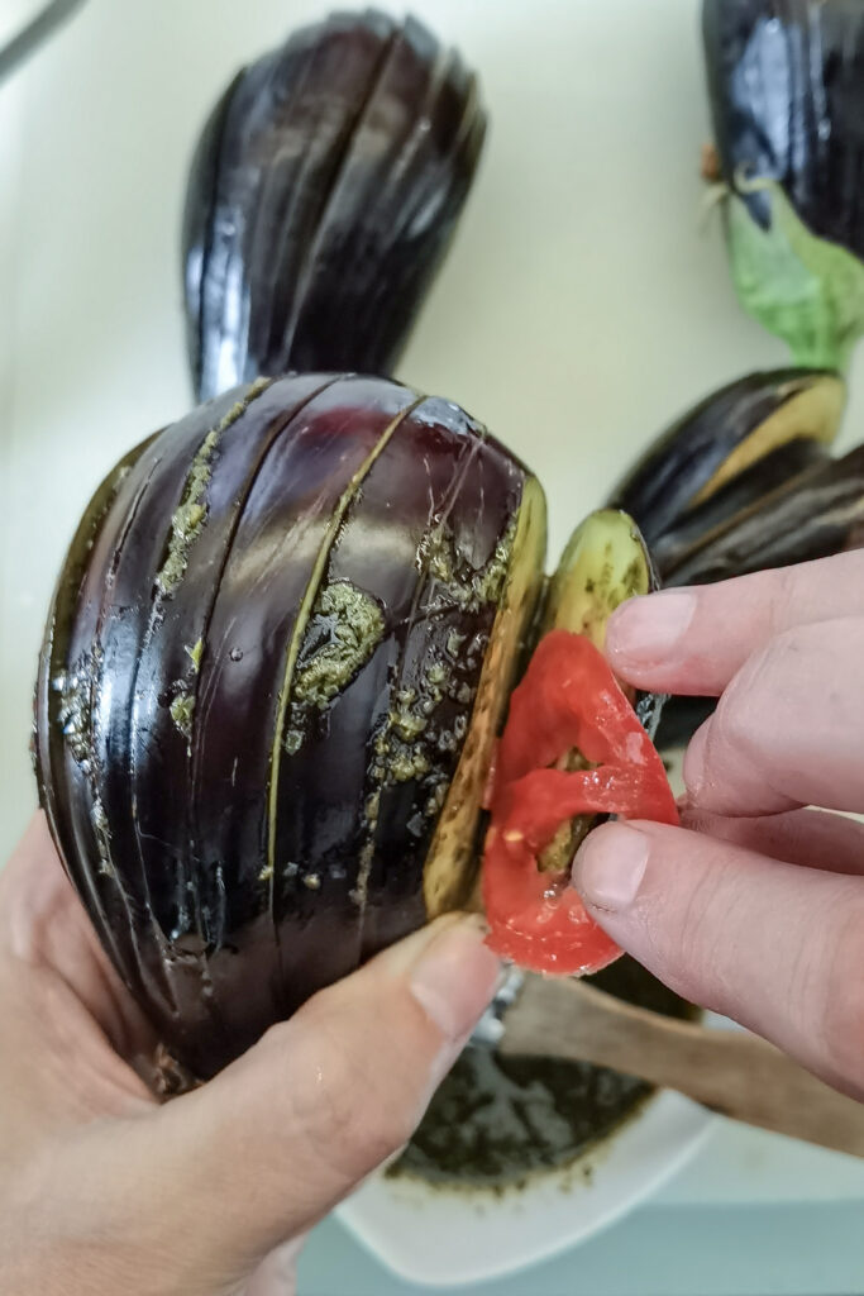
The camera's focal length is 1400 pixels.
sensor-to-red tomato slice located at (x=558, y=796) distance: 0.25 m
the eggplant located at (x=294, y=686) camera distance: 0.24 m
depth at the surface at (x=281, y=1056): 0.25 m
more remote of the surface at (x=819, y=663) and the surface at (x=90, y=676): the surface at (x=90, y=676)
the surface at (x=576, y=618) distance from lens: 0.26 m
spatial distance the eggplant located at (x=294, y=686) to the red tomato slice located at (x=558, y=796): 0.05 m
